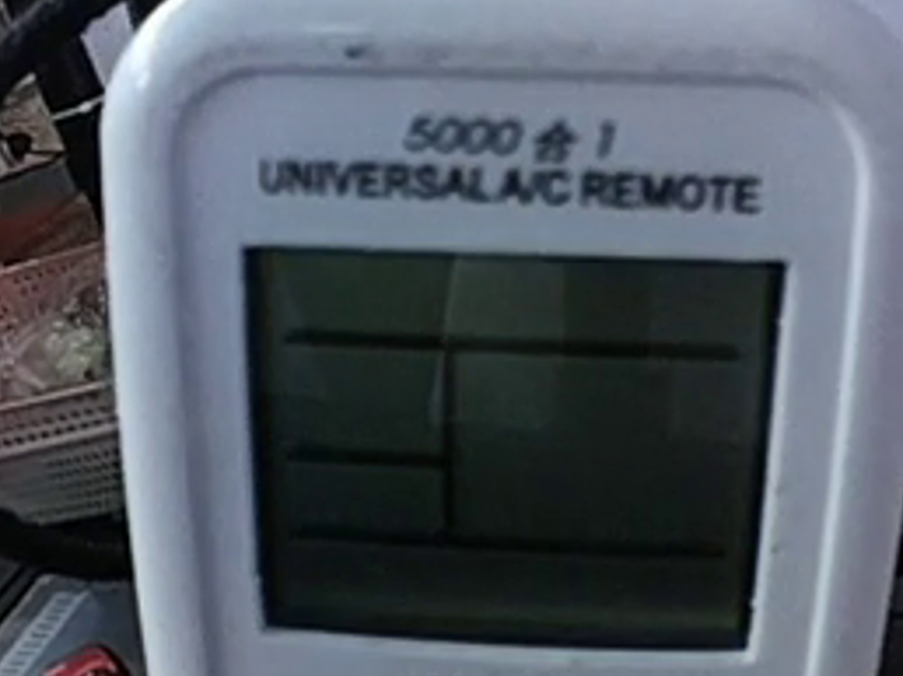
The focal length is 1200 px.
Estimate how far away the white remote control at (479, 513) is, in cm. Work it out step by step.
Actual size ≈ 5.0 cm
Edges: (131, 513), (901, 513)
Size in pixels = 901 − 131 = 770 px
Distance = focal length × actual size / size in pixels = 1200 × 5.0 / 770 = 7.8 cm
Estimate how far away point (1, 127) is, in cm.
96.9
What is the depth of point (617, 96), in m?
0.069
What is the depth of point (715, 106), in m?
0.069
